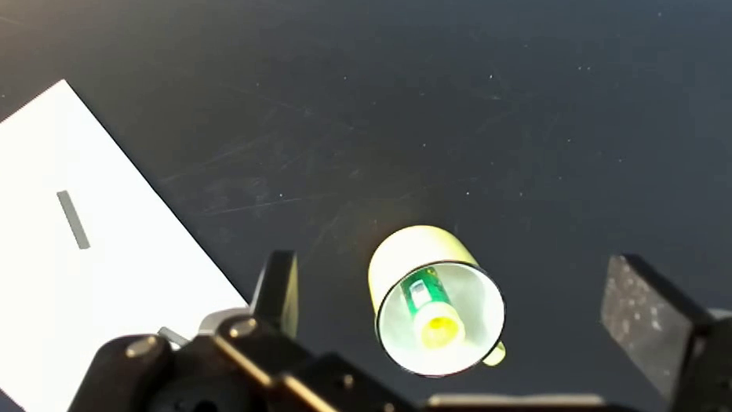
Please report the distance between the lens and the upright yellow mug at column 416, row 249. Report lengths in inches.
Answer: Approx. 16.8 in.
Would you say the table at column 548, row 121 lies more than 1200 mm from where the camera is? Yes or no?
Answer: No.
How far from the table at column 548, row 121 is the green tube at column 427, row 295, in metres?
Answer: Approx. 0.179 m.
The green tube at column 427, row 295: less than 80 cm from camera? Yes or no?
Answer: Yes.
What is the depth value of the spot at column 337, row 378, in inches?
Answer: Approx. 3.6 in.
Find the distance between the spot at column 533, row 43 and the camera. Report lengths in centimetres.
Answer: Approx. 44.4 cm.
